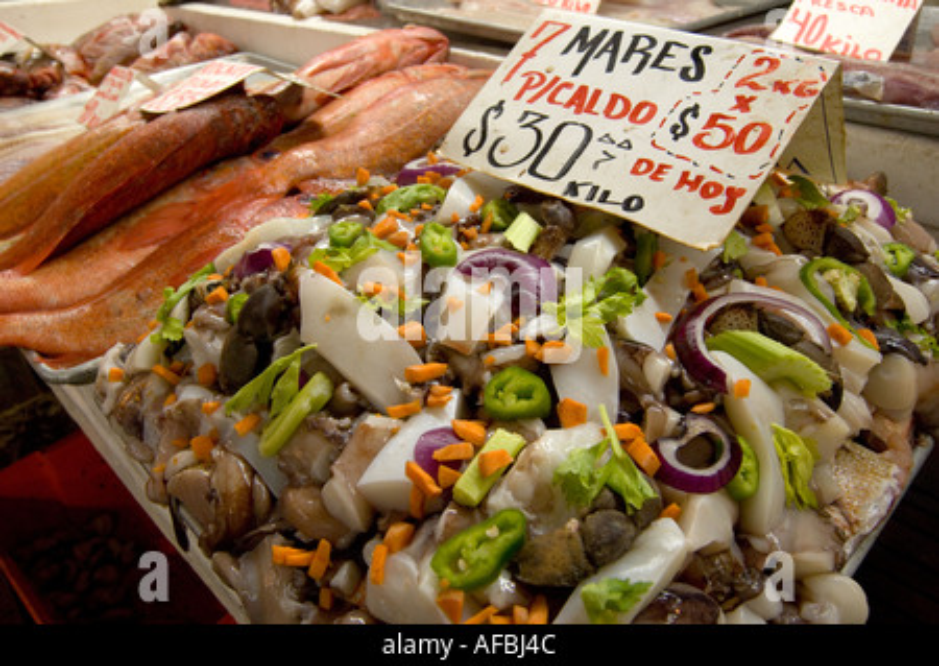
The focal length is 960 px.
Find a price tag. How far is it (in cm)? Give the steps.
Pixel: (645, 120)
Edge pixels: (462, 115), (841, 145)
Span in pixels = √((841 - 462)² + (145 - 115)²) = 380 px
Actual span ≈ 19.6 cm
Depth = focal length × actual span / span in pixels = 960 × 19.6 / 380 = 49.5 cm
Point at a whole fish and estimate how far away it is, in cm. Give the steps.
Pixel: (380, 132)
Edge pixels: (259, 186), (489, 74)
Span in pixels = √((489 - 259)² + (186 - 74)²) = 256 px
Actual span ≈ 21.0 cm
Depth = focal length × actual span / span in pixels = 960 × 21.0 / 256 = 78.8 cm
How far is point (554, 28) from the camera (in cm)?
54.4
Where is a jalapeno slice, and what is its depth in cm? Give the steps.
Pixel: (480, 550)
Edge pixels: (439, 577), (524, 520)
Span in pixels = √((524 - 439)² + (577 - 520)²) = 102 px
Actual span ≈ 4.0 cm
Depth = focal length × actual span / span in pixels = 960 × 4.0 / 102 = 37.6 cm
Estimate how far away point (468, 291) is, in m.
0.441
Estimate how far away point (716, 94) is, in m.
0.485
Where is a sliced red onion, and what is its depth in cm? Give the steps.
Pixel: (710, 310)
Edge pixels: (675, 349), (812, 314)
Span in pixels = √((812 - 675)² + (349 - 314)²) = 141 px
Actual span ≈ 6.6 cm
Depth = focal length × actual span / span in pixels = 960 × 6.6 / 141 = 44.9 cm
